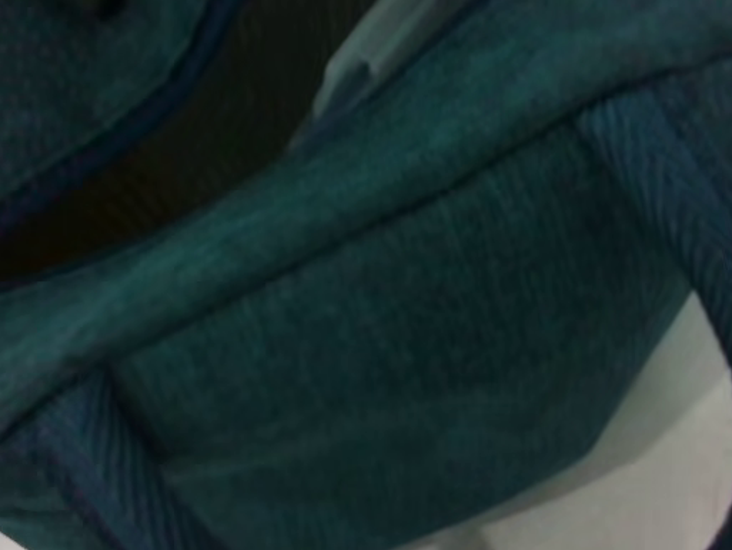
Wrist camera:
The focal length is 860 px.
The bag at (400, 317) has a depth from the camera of 6 inches.
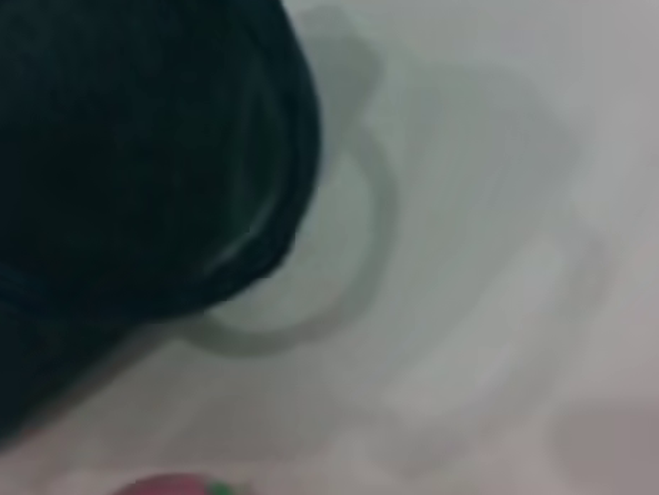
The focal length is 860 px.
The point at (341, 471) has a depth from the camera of 13 inches.
